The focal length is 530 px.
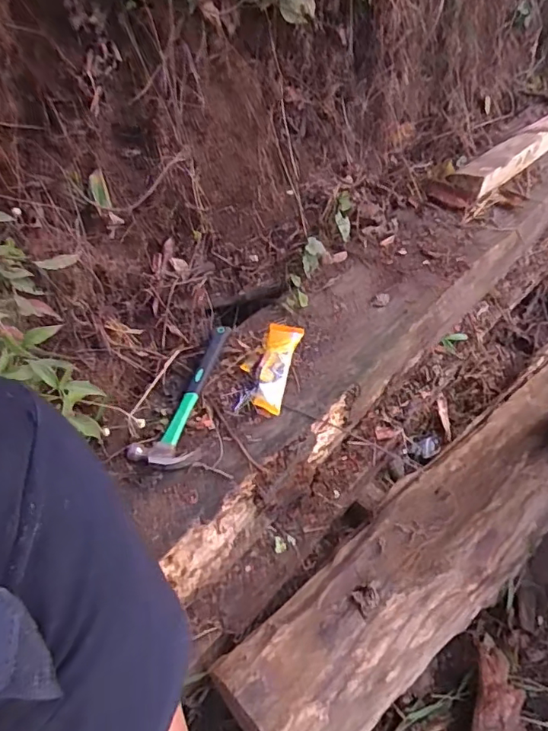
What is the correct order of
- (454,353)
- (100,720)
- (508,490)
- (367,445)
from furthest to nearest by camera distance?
(454,353), (367,445), (508,490), (100,720)

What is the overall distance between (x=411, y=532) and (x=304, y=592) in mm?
177

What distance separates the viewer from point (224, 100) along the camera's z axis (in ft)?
3.281

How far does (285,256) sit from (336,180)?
9.74 inches

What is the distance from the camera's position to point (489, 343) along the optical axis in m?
1.327

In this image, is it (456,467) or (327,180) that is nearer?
(456,467)

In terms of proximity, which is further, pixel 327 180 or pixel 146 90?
pixel 327 180

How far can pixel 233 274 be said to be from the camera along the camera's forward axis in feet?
3.314

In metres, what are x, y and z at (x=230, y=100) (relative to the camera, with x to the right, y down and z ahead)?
(-0.084, -0.516, 1.034)

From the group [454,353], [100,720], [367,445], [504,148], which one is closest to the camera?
[100,720]

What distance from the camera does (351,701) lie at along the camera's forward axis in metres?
0.620

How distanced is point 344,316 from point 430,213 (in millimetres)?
423

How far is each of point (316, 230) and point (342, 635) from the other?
0.744m

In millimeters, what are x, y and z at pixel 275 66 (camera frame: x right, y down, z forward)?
(4, -594, 1055)

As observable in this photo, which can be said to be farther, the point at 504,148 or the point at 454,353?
the point at 504,148

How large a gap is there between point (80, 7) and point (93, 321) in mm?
456

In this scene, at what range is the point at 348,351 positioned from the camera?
2.946 feet

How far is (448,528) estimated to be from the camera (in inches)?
30.39

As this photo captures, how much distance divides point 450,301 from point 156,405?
597mm

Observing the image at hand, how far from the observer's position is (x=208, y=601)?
29.00 inches

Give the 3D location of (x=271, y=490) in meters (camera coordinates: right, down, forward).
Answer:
(-0.004, 0.177, 0.748)

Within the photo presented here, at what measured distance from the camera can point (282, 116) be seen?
42.33 inches

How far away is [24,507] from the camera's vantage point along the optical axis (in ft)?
0.599
